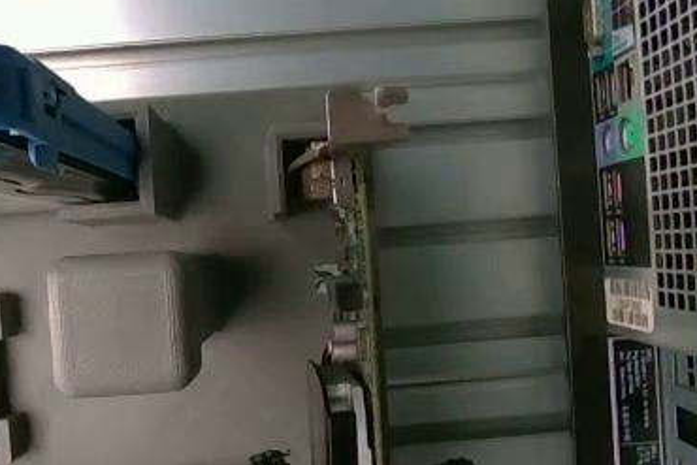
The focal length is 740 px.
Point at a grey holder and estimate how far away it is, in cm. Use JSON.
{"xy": [123, 324], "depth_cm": 14.9}
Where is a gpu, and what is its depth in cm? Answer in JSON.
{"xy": [351, 368], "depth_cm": 22.4}
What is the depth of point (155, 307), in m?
0.149
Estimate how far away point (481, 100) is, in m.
0.293
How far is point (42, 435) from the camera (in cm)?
28.9
